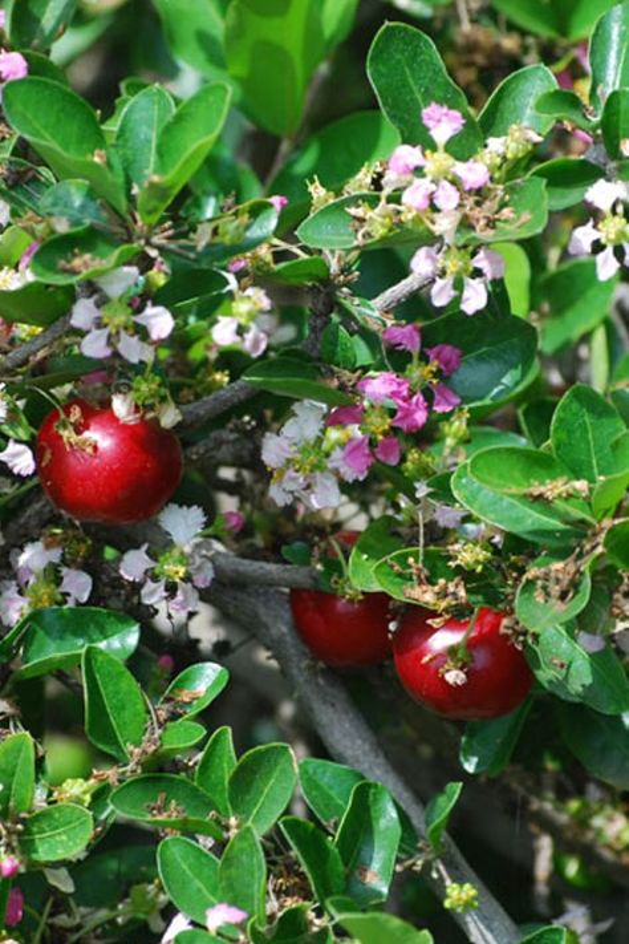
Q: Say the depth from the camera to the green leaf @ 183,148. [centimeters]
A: The green leaf @ 183,148 sits about 34.1 centimeters away.
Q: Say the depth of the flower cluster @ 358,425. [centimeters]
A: The flower cluster @ 358,425 sits about 38.0 centimeters away.
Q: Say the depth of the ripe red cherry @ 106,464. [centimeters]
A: The ripe red cherry @ 106,464 sits about 37.0 centimeters away.
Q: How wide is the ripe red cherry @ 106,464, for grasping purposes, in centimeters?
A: 2.2 centimeters wide.
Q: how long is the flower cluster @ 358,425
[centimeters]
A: Roughly 3.7 centimeters at its longest.
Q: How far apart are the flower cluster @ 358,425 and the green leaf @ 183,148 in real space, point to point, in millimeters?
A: Best guess: 60 millimeters.
